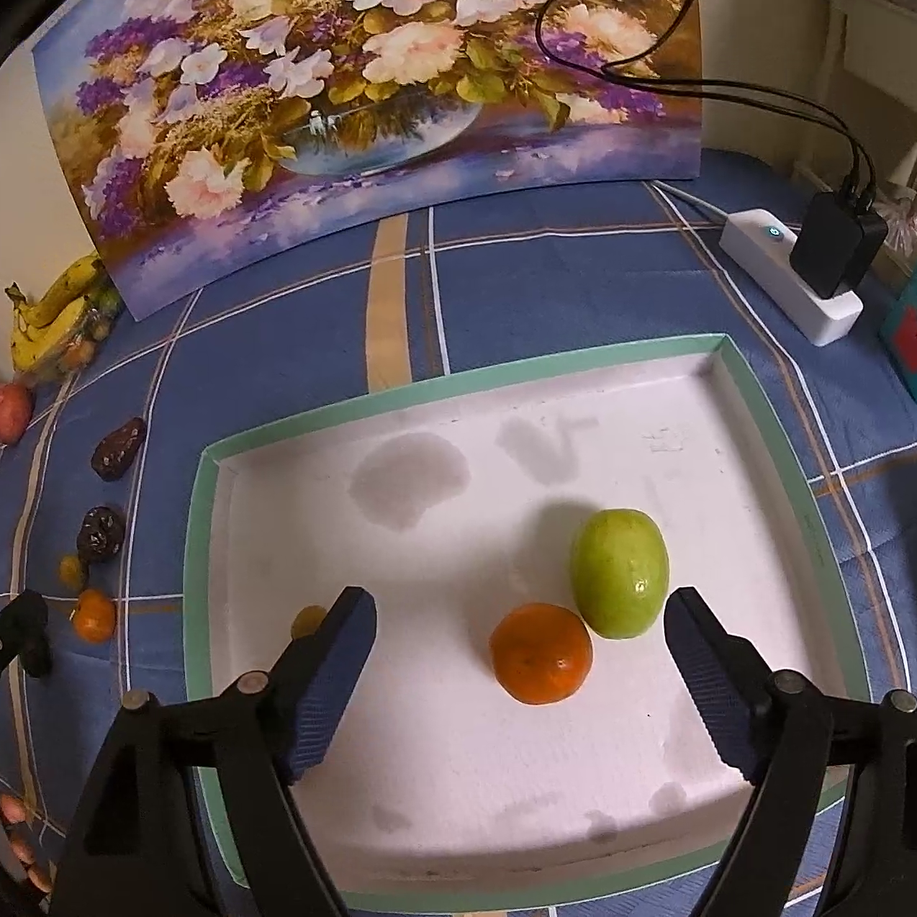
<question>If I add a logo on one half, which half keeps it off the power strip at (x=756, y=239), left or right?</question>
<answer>Left</answer>
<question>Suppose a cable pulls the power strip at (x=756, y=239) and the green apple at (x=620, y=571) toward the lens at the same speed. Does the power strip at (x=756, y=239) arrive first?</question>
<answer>No</answer>
